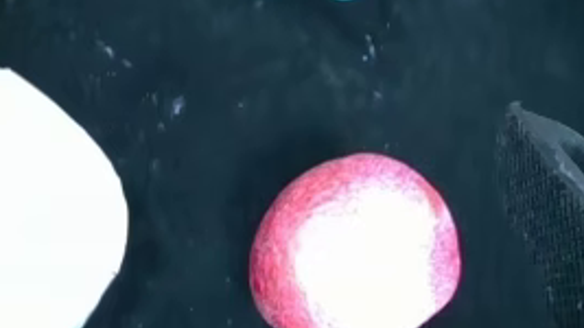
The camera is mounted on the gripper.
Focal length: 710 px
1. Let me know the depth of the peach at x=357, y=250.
23.2cm
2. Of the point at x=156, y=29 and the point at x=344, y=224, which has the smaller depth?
The point at x=344, y=224
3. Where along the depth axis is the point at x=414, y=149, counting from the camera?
32.3cm
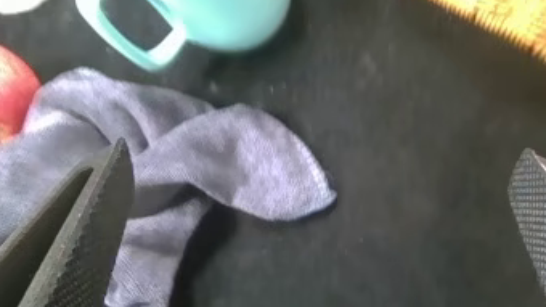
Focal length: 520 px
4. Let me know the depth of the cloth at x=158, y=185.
25.6cm
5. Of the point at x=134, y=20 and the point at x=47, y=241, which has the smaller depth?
The point at x=47, y=241
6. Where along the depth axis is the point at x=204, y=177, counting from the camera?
25.5cm
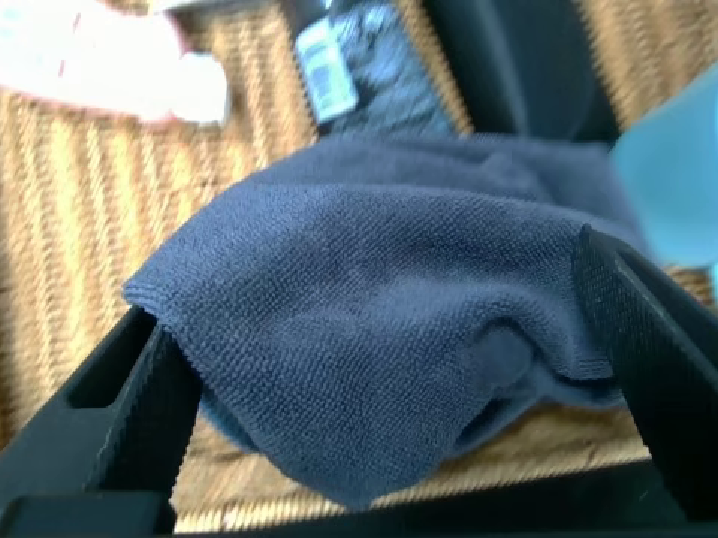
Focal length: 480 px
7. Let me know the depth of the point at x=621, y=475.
22.8cm
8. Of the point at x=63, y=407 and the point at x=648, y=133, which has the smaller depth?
The point at x=63, y=407
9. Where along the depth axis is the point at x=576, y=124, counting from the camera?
20.9cm
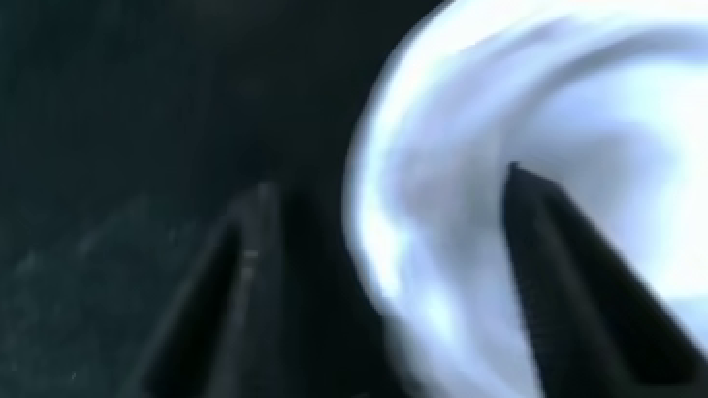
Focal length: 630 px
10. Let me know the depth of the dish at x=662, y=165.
13.1cm
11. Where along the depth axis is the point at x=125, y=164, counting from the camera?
13.1cm
